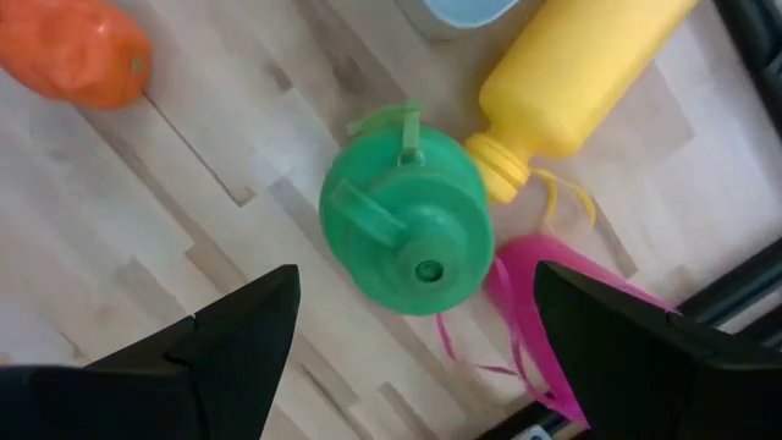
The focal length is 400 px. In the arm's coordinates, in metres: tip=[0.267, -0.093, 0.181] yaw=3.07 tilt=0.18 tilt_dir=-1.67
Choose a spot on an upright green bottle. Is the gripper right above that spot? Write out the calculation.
Upright green bottle: pixel (403, 226)
Where the gripper would land: (428, 285)
Error right in the picture ≈ -0.007 m
Error up in the picture ≈ 0.017 m
Picture right, in the arm's axes = (cos(yaw), sin(yaw)) = (cos(3.07), sin(3.07)) = (-0.997, 0.072)
Picture up, in the arm's axes = (-sin(yaw), cos(yaw)) = (-0.072, -0.997)
Move = error right × picture right + error up × picture up = -0.007 × (-0.997, 0.072) + 0.017 × (-0.072, -0.997) = (0.006, -0.017) m
Goal = tip + move = (0.267, -0.093) + (0.006, -0.017) = (0.273, -0.110) m
Length of the move = √(0.006² + (-0.017)²) = 0.018 m
Lined up (within 0.02 m)? 0.018 < 0.02, so yes
